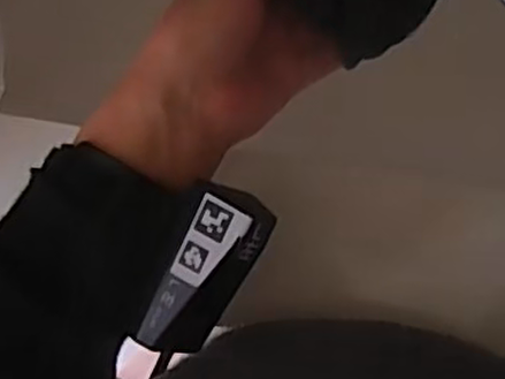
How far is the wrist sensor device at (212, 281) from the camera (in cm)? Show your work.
Edges: (242, 191), (166, 358)
Actual size: about 7.2 cm
Size in pixels = sqrt((242 - 166)^2 + (358 - 191)^2) = 183 px
Focal length: about 780 px
Depth = focal length * actual size / size in pixels = 780 * 7.2 / 183 = 30.7 cm
